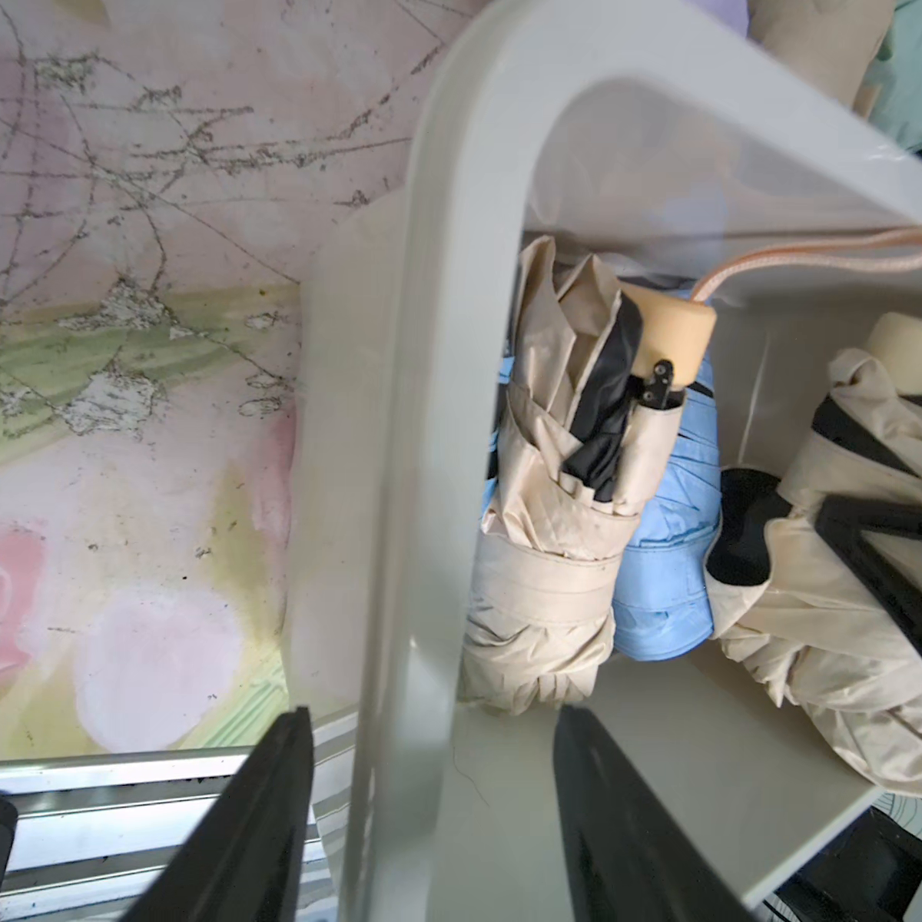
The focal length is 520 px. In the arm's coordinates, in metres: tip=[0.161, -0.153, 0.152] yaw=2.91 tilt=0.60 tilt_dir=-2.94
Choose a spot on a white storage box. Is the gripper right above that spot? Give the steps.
White storage box: pixel (657, 101)
Where the gripper would land: (256, 511)
Offset right in the image: about 0.033 m
Offset up in the image: about 0.100 m
Image right, in the arm's axes = (cos(yaw), sin(yaw)) = (cos(2.91), sin(2.91)) = (-0.973, 0.230)
Image up, in the arm's axes = (-sin(yaw), cos(yaw)) = (-0.230, -0.973)
Move = offset right * image right + offset up * image up = 0.033 * (-0.973, 0.230) + 0.100 * (-0.230, -0.973) = (-0.055, -0.090) m
New position = tip + move = (0.161, -0.153) + (-0.055, -0.090) = (0.106, -0.243) m
Length of the move = sqrt((-0.055)^2 + (-0.090)^2) = 0.105 m
Lined up (within 0.02 m)? 0.105 >= 0.02, so no
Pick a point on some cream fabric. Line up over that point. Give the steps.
Cream fabric: pixel (806, 628)
Where the gripper would land: (256, 511)
Offset right in the image: about 0.199 m
Offset up in the image: about -0.053 m
Image right, in the arm's axes = (cos(yaw), sin(yaw)) = (cos(2.91), sin(2.91)) = (-0.973, 0.230)
Image up, in the arm's axes = (-sin(yaw), cos(yaw)) = (-0.230, -0.973)
Move = offset right * image right + offset up * image up = 0.199 * (-0.973, 0.230) + (-0.053) * (-0.230, -0.973) = (-0.181, 0.097) m
New position = tip + move = (0.161, -0.153) + (-0.181, 0.097) = (-0.020, -0.056) m
Length of the move = sqrt((-0.181)^2 + 0.097^2) = 0.205 m
Lined up before the move (within 0.02 m)? 0.205 >= 0.02, so no
